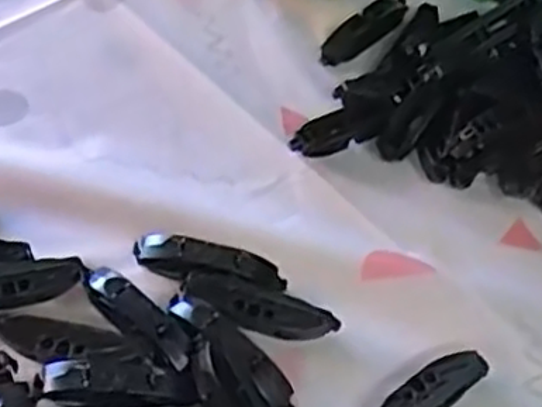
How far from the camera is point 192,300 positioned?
0.439 meters

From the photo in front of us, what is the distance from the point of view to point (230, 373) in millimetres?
404

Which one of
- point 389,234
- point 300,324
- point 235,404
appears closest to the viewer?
point 235,404

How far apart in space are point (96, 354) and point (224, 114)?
188 mm

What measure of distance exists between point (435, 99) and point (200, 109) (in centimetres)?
14.1

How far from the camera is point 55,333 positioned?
0.410 metres

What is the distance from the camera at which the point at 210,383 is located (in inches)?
15.78

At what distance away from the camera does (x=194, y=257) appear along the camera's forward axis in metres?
0.448

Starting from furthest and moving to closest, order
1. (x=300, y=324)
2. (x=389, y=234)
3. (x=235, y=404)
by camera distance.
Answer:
(x=389, y=234) > (x=300, y=324) > (x=235, y=404)

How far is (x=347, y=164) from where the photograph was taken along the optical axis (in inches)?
20.59

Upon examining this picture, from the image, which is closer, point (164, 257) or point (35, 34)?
point (164, 257)

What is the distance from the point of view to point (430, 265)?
0.478 m

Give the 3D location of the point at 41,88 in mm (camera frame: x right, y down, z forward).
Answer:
(-144, -73, 526)

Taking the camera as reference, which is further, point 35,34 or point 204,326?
point 35,34

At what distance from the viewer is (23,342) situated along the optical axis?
407 millimetres

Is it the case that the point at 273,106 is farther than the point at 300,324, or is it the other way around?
the point at 273,106

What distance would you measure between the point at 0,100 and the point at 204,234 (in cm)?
16.3

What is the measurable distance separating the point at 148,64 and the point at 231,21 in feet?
0.222

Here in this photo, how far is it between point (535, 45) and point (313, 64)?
13.4 centimetres

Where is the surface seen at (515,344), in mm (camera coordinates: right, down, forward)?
(125, 73, 458)

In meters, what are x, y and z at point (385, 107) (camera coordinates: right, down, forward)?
(0.069, -0.058, 0.539)

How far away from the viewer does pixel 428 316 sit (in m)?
0.458

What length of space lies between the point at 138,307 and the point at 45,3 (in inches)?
9.96
